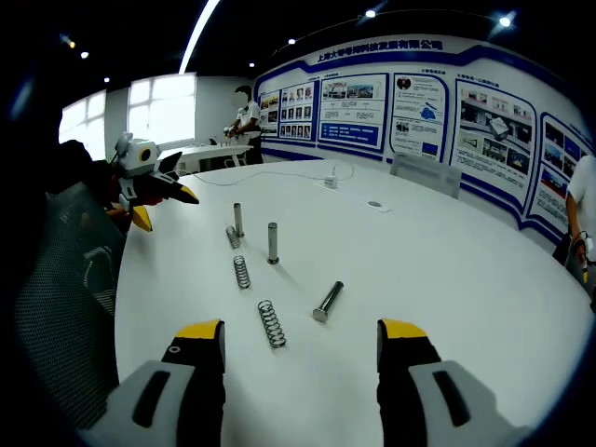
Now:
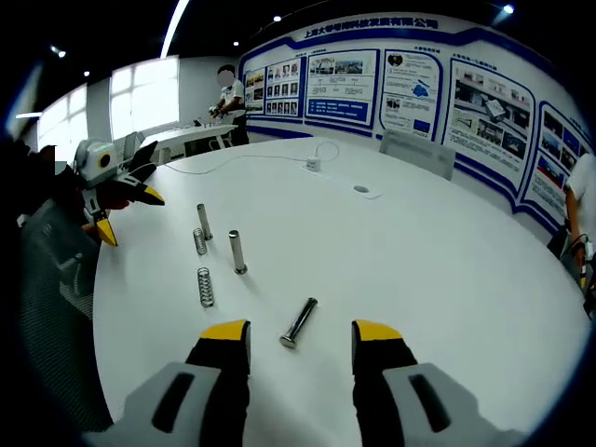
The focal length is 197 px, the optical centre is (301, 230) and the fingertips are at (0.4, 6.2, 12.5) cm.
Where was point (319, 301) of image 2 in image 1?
[344, 285]
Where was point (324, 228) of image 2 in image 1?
[344, 233]
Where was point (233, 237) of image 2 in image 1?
[272, 228]
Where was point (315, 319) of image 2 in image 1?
[342, 299]
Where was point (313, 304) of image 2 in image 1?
[340, 286]
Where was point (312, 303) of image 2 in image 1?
[339, 285]
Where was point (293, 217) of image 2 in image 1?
[316, 223]
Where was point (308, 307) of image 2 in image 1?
[336, 288]
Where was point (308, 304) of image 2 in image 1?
[336, 286]
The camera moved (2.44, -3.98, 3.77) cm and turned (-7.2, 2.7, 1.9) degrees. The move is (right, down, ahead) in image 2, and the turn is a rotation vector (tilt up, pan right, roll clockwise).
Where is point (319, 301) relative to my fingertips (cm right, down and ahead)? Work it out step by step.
Match in image 1: (344, 285)
Lens distortion: small
Corrected for the turn = (344, 285) rotated by (7.2, -2.7, -1.9) degrees = (335, 257)
Parallax in y = 257 - 301 = -44 px
Pixels from centre = 257 - 230 = 27 px
Depth = (focal length * move down - pixels from centre * move ahead) / parallax = (197 * (-3.98) - 27 * 3.77) / (-44) = (-784.06 - 101.79) / (-44) = -885.85 / (-44) = 20.1 cm
Right of the camera: about 1.9 cm
Down from the camera: about 7.7 cm
Offset = (right, down, depth) - fingertips = (1.9, 7.7, 20.1) - (0.4, 6.2, 12.5) = (1.5, 1.5, 7.6) cm
Between the fingers? no
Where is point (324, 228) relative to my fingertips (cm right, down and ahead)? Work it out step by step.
Match in image 1: (344, 233)
Lens distortion: small
Corrected for the turn = (344, 233) rotated by (7.2, -2.7, -1.9) degrees = (334, 207)
Parallax in y = 207 - 228 = -21 px
Pixels from centre = 207 - 230 = -23 px
Depth = (focal length * move down - pixels from centre * move ahead) / parallax = (197 * (-3.98) - (-23) * 3.77) / (-21) = (-784.06 - (-86.71)) / (-21) = -697.35 / (-21) = 33.2 cm
Right of the camera = (x - centre x) * depth / focal length = (324 - 301) * 33.2 / 197 = 3.9 cm
Down from the camera = (y - centre y) * depth / focal length = (228 - 230) * 33.2 / 197 = -0.3 cm
Offset = (right, down, depth) - fingertips = (3.9, -0.3, 33.2) - (0.4, 6.2, 12.5) = (3.5, -6.5, 20.7) cm
Between the fingers? no
